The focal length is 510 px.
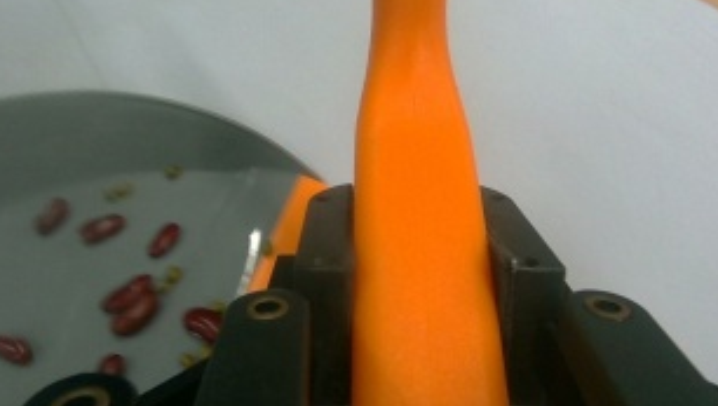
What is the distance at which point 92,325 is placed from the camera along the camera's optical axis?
173 millimetres

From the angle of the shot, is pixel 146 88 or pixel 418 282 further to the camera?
pixel 146 88

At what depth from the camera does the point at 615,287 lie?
18.3cm

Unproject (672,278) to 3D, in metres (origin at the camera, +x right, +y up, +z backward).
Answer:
(0.115, -0.028, -0.186)

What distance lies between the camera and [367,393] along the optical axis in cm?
7.3

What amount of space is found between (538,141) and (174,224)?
0.510 ft

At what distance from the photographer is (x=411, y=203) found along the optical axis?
8.9 centimetres

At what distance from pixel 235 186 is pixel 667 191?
0.580 ft

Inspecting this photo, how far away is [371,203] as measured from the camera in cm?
9.0

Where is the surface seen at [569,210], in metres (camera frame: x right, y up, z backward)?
(0.084, -0.003, -0.202)

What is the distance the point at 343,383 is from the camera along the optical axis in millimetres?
79

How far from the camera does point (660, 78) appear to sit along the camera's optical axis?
0.25 metres

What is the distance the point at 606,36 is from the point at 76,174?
0.26 metres

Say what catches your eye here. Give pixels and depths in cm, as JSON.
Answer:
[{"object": "orange brush handle", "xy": [416, 271], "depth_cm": 8.2}]

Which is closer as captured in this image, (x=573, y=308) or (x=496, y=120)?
(x=573, y=308)

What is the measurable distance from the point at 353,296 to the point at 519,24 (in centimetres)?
23.5

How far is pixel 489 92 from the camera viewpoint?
240 mm

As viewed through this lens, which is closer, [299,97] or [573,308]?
[573,308]
